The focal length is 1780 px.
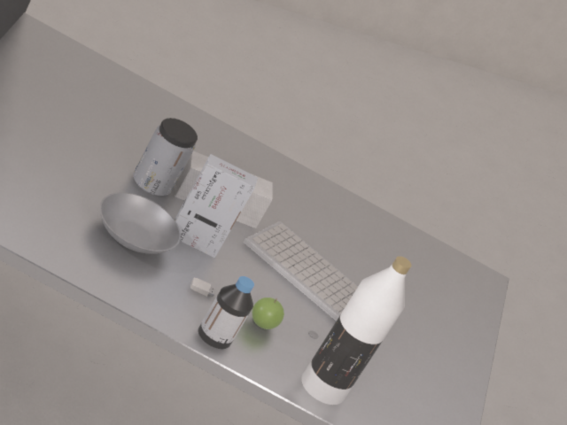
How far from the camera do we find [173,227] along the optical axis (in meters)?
3.354

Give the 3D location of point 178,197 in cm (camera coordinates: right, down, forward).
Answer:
(-20.6, -2.9, 349.7)

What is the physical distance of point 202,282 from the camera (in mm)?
3293

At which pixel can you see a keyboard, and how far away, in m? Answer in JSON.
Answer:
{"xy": [303, 267], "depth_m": 3.477}

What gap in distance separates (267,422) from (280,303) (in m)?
0.893

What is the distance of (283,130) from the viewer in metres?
5.209

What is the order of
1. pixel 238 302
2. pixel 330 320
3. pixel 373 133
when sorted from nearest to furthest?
pixel 238 302 < pixel 330 320 < pixel 373 133

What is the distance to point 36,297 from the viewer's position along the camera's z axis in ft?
13.417

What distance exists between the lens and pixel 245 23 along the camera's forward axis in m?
5.628

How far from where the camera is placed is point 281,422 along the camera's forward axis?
13.589ft

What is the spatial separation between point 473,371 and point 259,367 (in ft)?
1.695

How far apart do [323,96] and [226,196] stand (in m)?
2.204

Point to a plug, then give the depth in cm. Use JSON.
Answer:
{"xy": [202, 287], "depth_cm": 328.2}

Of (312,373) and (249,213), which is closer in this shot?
(312,373)

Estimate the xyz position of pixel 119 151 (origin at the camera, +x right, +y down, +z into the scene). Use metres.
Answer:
(-0.325, -0.120, 3.530)

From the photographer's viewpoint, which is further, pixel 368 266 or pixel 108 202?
pixel 368 266

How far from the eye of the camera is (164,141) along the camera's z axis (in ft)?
11.162

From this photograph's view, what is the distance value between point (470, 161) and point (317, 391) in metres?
2.510

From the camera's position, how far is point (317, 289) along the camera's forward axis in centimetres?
344.1
